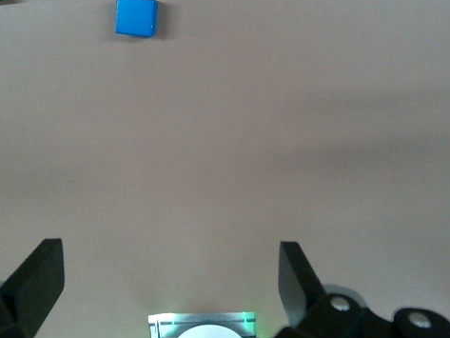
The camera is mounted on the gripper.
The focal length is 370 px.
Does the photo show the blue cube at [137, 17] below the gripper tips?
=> no
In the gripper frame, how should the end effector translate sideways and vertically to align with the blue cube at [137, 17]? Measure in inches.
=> 2.7 inches to the left / 6.0 inches up
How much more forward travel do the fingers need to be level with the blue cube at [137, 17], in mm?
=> 344 millimetres
